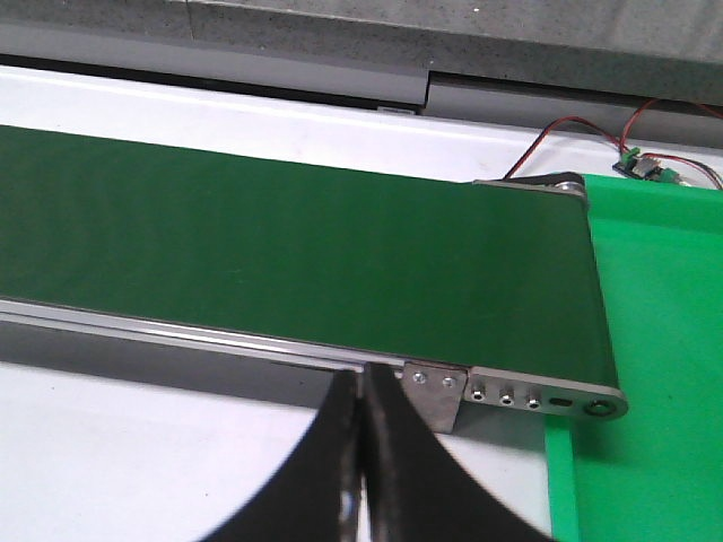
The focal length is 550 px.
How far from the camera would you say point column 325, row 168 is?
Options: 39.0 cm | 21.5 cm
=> 39.0 cm
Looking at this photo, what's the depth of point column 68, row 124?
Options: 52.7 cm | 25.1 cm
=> 52.7 cm
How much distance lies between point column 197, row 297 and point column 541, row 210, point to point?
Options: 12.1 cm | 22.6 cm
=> 22.6 cm
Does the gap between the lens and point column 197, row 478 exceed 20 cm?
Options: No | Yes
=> Yes
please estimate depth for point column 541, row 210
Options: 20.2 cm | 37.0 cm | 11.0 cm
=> 37.0 cm
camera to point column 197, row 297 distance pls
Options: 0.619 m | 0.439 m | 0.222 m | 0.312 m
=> 0.312 m
